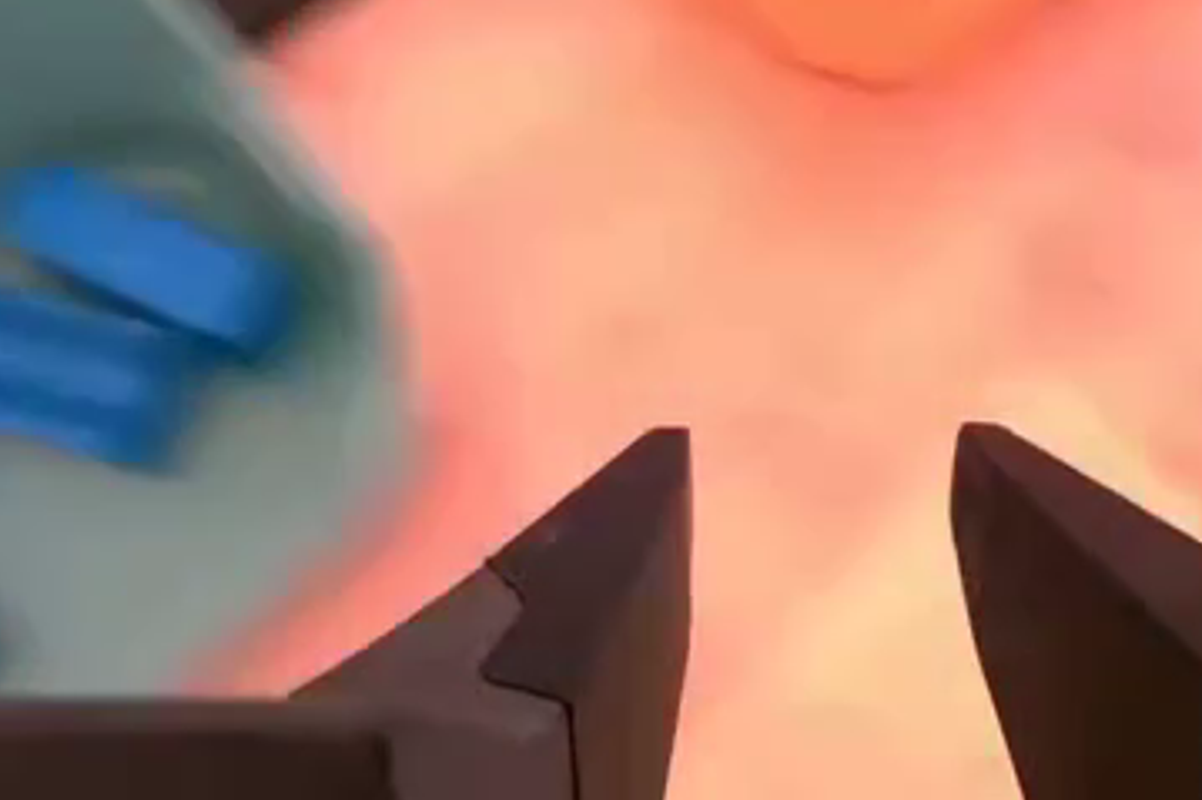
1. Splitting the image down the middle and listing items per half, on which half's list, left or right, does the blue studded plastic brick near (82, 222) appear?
Left.
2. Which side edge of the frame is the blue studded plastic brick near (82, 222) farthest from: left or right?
Right.
